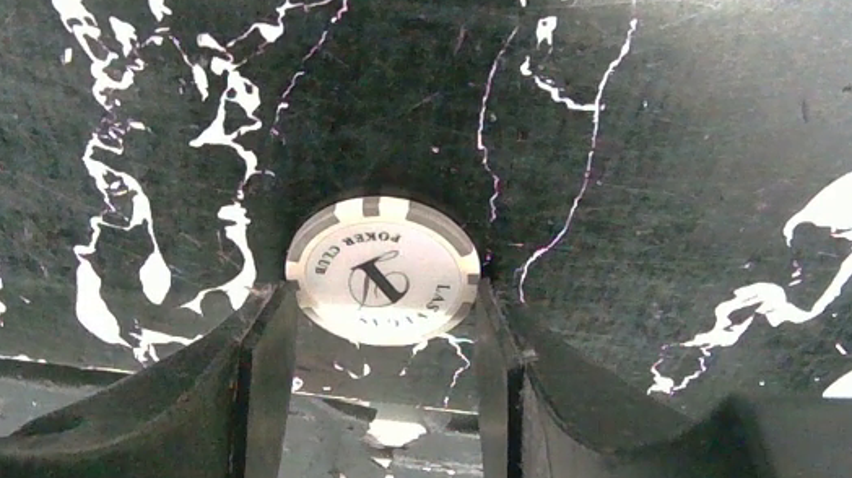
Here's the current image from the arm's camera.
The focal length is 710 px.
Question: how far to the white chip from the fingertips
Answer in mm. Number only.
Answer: 12

